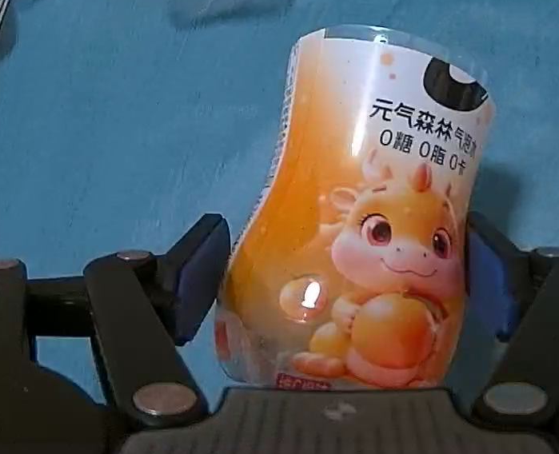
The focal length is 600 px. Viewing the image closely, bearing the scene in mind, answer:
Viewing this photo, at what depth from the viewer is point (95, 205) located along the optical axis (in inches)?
10.08

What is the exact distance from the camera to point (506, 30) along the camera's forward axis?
0.684 ft

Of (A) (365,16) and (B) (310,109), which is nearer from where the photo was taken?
(B) (310,109)

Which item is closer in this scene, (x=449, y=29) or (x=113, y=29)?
(x=449, y=29)

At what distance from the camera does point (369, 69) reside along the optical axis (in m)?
0.12

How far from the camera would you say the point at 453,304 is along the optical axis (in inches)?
4.60

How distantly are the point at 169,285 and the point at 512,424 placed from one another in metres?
0.06

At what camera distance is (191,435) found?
60mm

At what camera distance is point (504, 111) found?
0.669ft

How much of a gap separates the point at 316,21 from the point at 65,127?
0.13 meters

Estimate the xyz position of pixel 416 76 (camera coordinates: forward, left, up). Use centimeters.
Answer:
(11.6, -2.8, 3.0)

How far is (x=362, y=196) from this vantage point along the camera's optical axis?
0.376 feet

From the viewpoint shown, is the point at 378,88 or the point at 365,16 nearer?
the point at 378,88

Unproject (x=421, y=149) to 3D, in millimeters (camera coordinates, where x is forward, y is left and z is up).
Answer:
(116, -28, 15)

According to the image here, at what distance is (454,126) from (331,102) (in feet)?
0.09

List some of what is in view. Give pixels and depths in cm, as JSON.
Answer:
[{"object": "cartoon dragon label", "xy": [369, 201], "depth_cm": 11.4}]

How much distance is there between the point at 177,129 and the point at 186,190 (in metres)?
0.03

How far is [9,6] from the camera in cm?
30.4
